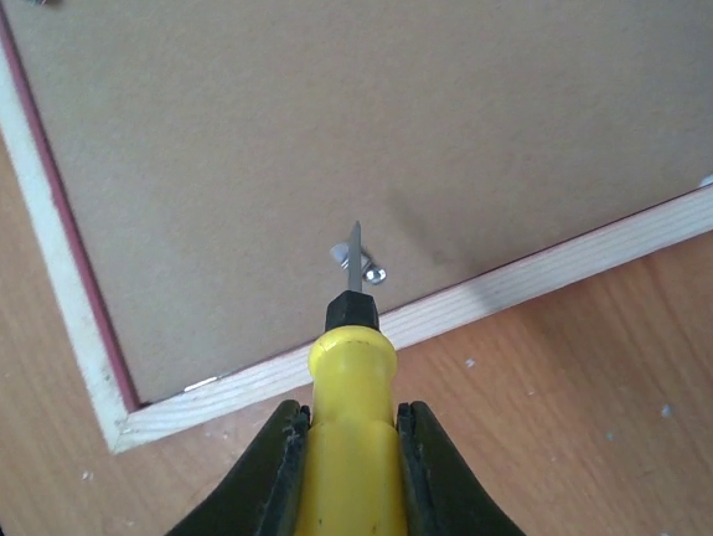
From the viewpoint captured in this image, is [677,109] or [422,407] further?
[677,109]

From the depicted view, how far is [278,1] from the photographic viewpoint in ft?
0.686

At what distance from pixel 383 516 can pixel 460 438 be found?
0.504 feet

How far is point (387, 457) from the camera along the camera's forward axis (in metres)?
0.071

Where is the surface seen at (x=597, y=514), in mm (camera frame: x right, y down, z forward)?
(93, 95, 191)

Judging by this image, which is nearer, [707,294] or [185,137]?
[707,294]

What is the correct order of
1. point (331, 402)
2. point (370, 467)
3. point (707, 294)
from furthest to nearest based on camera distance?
point (707, 294) > point (331, 402) > point (370, 467)

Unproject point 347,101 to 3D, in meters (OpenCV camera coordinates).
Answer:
(-0.004, -0.071, 0.205)

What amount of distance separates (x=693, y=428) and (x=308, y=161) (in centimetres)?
18.3

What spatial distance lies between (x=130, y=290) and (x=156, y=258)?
19 mm

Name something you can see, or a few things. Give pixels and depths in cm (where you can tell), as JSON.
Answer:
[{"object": "small metal clip", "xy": [363, 263]}, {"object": "yellow-handled screwdriver", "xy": [349, 431], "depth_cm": 7.8}]

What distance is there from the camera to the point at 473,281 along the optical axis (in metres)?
0.197

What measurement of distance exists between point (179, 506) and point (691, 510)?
207 mm

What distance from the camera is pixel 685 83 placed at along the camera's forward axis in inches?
7.37

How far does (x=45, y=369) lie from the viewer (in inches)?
8.80

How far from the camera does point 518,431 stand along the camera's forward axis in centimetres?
19.5

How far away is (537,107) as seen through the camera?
0.638ft

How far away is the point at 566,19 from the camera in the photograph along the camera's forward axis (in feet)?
0.633
